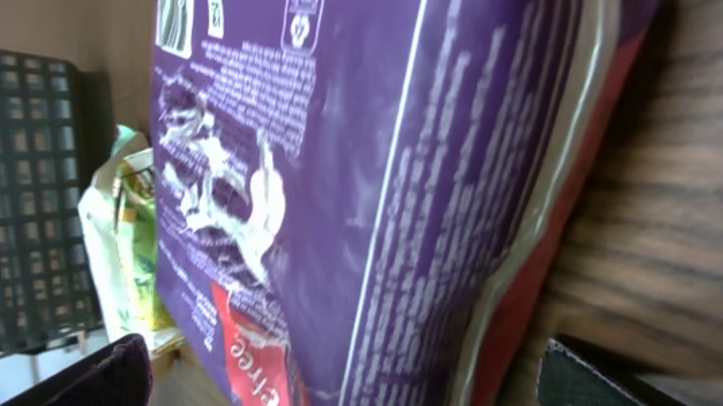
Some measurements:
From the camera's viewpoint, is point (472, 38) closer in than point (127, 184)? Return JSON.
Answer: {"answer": true}
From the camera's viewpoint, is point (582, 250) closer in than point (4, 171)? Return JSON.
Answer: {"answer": true}
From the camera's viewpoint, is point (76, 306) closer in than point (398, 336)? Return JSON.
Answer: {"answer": false}
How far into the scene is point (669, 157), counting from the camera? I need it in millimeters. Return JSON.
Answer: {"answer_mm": 77}
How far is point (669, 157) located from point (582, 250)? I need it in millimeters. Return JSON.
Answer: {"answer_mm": 24}
